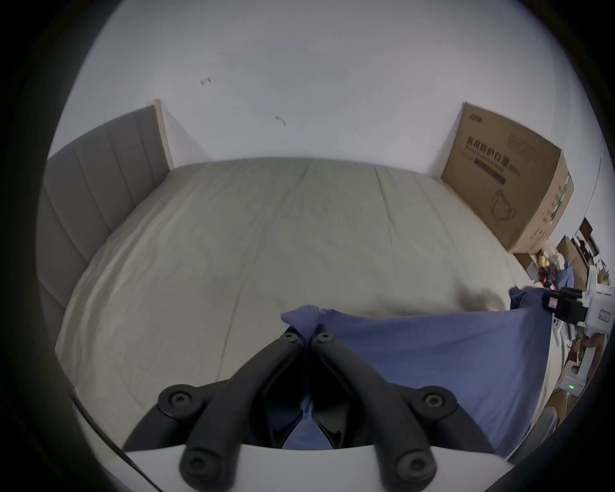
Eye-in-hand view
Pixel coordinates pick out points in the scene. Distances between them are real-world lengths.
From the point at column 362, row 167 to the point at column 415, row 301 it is 64 cm.
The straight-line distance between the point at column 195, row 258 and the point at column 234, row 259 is 9 cm.
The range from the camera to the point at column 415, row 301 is 29 cm.
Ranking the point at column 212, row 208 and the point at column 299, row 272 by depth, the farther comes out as the point at column 212, row 208.
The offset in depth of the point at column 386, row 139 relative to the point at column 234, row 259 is 39 cm.
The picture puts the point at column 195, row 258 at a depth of 33 cm.
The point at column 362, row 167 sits 74 cm from the camera.
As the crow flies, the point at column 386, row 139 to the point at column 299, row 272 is 80 cm.
